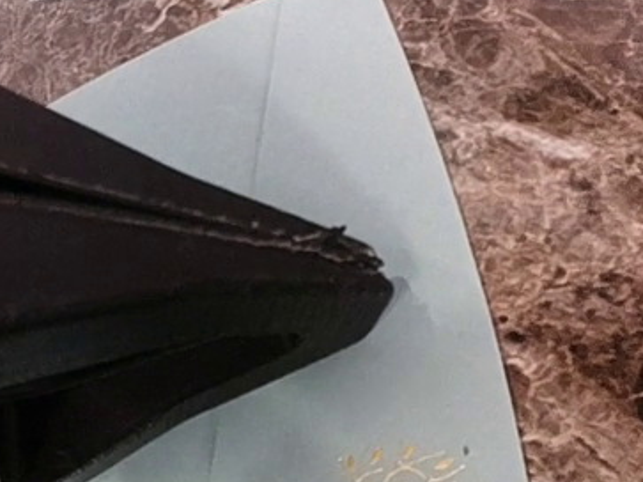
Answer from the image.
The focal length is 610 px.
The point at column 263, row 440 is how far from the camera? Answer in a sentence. Relative to the camera, the point at column 263, row 440 sits at a depth of 3.9 inches.
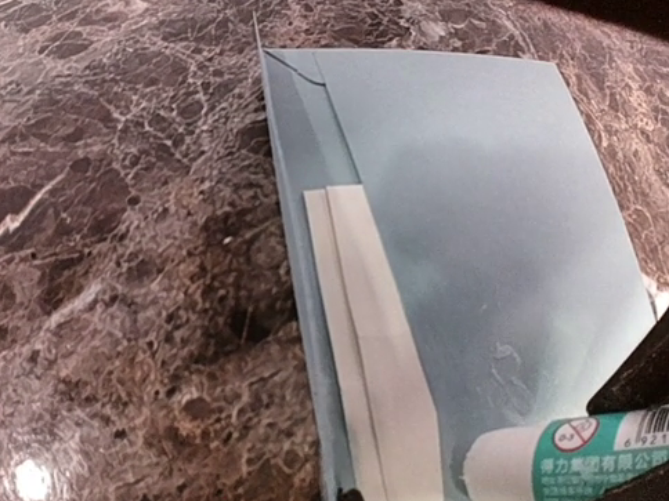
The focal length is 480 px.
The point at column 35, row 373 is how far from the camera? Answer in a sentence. Relative to the camera, the point at column 35, row 373 sits at a depth of 3.8 inches.
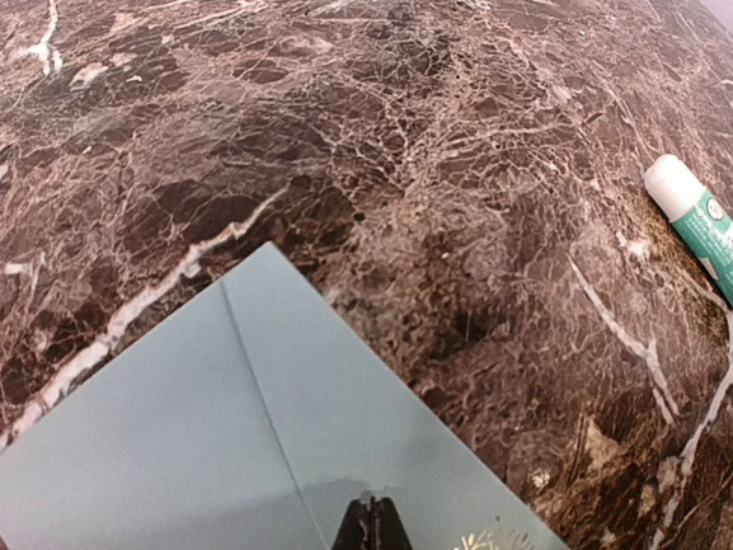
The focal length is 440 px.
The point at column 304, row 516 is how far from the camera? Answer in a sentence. Relative to the camera, the point at column 304, row 516 sits at a depth of 3.7 inches.
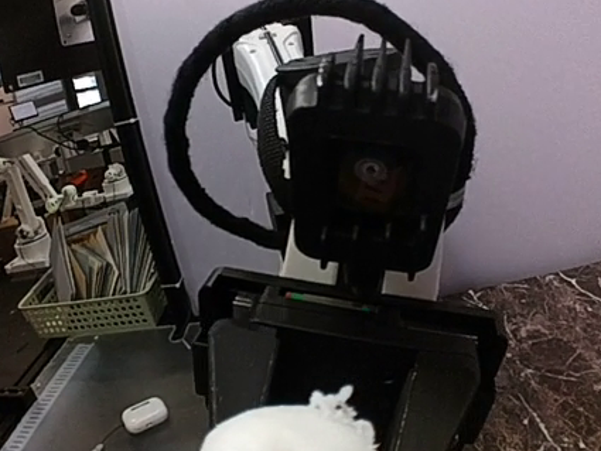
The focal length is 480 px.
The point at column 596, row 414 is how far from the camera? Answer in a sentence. Relative to the camera, the point at column 596, row 414 sits at a depth of 17.2 inches.
